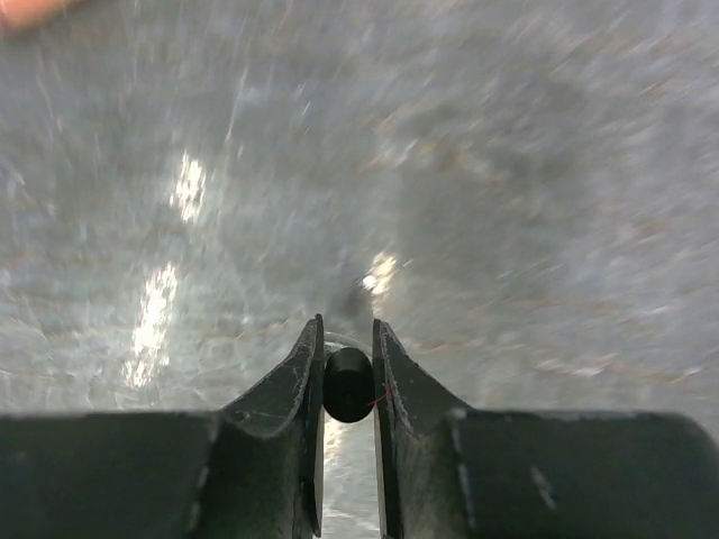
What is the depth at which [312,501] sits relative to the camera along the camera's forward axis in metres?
0.078

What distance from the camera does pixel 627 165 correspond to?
0.200 metres

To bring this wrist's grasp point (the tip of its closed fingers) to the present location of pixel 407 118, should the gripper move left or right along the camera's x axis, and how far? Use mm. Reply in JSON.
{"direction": "right", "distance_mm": 23}

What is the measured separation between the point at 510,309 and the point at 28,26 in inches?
9.16

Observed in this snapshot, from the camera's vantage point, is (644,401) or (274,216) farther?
(644,401)

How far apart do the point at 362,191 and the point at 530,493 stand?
169 millimetres

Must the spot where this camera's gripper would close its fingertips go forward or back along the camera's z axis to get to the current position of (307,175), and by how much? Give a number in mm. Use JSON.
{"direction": "forward", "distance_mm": 40}

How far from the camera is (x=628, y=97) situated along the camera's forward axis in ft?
0.641

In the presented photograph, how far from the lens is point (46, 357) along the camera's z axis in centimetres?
19.0

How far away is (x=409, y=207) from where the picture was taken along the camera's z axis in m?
0.194

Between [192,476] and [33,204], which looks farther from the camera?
[33,204]

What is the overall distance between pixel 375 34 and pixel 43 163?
5.81 inches

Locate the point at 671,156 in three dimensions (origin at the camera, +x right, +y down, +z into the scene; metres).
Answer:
(0.145, -0.053, 0.201)

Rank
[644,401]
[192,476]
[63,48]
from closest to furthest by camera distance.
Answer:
[192,476], [63,48], [644,401]

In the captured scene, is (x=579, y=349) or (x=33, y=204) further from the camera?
(x=579, y=349)

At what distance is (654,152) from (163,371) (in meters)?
0.245

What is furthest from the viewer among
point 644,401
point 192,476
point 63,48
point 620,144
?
point 644,401

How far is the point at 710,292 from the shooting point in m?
0.213

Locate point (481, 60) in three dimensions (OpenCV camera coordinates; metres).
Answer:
(0.053, -0.091, 0.188)

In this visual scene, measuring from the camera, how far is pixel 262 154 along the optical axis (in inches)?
7.31

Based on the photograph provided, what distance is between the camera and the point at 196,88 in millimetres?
180

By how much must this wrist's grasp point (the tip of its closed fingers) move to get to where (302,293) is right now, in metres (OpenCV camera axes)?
(-0.022, -0.010, 0.047)

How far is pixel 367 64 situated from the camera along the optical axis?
0.604ft

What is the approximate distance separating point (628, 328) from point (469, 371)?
8.1 centimetres

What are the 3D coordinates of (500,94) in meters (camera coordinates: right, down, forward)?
(0.062, -0.077, 0.190)

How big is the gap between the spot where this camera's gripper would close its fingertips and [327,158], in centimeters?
8.0
